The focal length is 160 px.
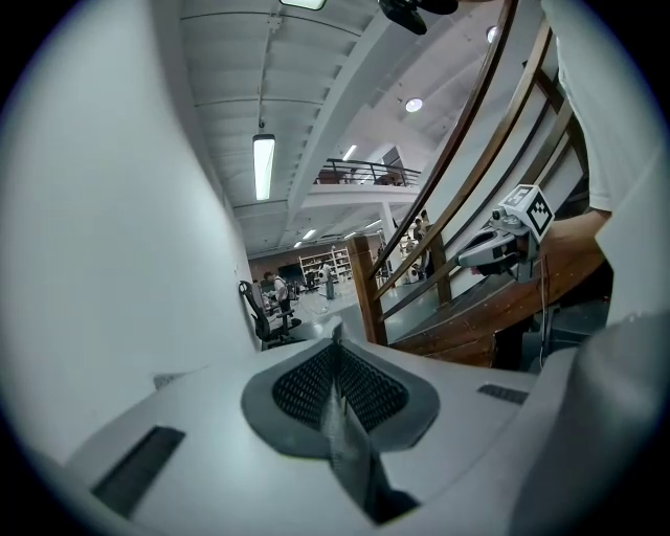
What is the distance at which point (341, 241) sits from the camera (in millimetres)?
6650

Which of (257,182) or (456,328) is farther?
(257,182)

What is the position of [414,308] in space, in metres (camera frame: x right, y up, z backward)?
(1.466, -0.804, -2.680)

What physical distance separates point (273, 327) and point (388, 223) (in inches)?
144.65

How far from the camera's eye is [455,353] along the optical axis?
81.5cm

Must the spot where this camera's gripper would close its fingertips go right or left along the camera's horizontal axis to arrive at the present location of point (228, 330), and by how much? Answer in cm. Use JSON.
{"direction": "left", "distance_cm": 83.7}

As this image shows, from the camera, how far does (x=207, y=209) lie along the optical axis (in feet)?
3.721

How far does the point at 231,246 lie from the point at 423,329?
2.481 m

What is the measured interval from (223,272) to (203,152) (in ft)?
3.852

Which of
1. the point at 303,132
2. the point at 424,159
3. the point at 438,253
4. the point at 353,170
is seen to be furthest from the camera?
the point at 424,159

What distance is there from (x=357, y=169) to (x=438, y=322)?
4.355 m

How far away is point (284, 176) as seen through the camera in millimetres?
2220

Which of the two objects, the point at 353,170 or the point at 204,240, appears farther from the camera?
the point at 353,170

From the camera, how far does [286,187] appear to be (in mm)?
2604

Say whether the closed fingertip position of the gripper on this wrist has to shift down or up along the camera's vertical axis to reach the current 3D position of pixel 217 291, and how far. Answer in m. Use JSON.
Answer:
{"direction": "down", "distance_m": 0.153}

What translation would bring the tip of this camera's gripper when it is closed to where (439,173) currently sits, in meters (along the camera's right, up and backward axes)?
(0.517, 0.513, -0.533)

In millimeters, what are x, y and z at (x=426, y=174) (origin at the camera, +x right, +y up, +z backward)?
(1358, 1337, -1953)

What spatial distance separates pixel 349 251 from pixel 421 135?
671.3 cm

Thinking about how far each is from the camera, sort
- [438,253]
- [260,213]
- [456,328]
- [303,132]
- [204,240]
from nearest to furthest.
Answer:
[456,328] < [204,240] < [303,132] < [438,253] < [260,213]

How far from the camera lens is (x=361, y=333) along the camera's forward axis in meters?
2.271

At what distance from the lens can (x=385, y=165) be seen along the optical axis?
4.514 metres

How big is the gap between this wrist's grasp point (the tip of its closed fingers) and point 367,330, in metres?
1.556

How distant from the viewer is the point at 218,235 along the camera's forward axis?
1.379 metres

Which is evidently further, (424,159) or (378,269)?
(424,159)

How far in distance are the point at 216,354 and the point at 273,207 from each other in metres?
2.955

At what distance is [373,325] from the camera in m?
1.418

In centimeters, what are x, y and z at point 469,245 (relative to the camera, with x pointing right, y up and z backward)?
(24.2, 3.5, -23.2)
